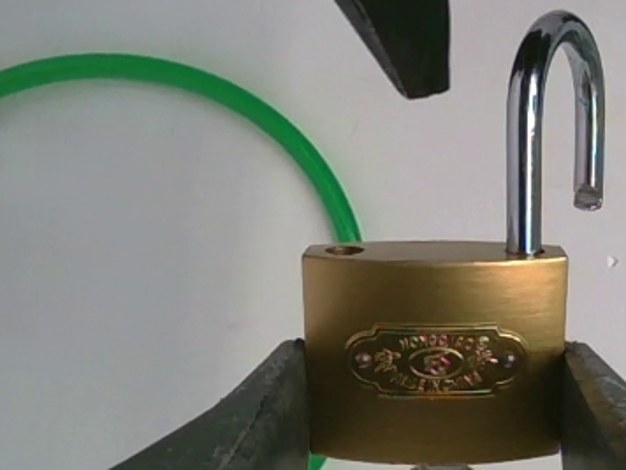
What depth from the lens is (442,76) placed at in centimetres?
16.5

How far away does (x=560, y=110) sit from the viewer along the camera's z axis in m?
0.37

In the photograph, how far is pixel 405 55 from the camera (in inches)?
6.06

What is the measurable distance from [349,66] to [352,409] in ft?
0.94

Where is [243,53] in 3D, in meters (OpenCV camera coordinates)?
(-0.034, -0.094, 0.411)

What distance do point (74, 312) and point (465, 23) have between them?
0.25m

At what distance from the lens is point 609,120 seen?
369 mm

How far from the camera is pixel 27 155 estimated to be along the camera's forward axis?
0.43 meters

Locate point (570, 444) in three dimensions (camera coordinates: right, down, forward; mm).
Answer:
(42, 35, 118)

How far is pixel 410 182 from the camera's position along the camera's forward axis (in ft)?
1.26

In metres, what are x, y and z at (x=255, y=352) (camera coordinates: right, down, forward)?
(-0.027, 0.060, 0.394)

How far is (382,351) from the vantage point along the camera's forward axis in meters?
0.13

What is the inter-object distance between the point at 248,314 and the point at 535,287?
10.96 inches

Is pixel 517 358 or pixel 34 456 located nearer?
pixel 517 358

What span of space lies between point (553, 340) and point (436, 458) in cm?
3.0

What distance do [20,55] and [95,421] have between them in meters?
0.20

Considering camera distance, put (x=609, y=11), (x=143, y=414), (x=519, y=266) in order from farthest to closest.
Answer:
1. (x=143, y=414)
2. (x=609, y=11)
3. (x=519, y=266)

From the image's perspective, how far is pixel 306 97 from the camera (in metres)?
0.40

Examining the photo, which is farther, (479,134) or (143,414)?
(143,414)

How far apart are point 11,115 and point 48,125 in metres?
0.02

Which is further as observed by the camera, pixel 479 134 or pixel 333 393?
pixel 479 134

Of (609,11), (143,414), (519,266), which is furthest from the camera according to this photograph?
(143,414)

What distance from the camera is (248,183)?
403mm
